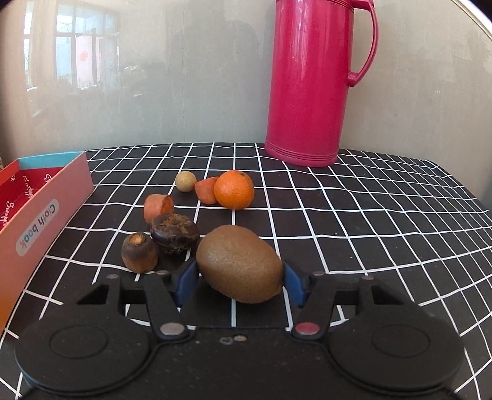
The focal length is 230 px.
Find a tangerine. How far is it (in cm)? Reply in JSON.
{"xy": [234, 188], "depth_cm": 23.0}
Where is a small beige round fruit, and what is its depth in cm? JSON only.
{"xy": [185, 181], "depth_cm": 26.1}
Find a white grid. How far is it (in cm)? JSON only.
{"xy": [376, 166], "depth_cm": 38.8}
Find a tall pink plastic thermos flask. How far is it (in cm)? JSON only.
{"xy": [313, 77], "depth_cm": 28.7}
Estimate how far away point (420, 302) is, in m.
0.144
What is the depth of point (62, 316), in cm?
5.0
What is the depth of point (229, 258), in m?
0.130
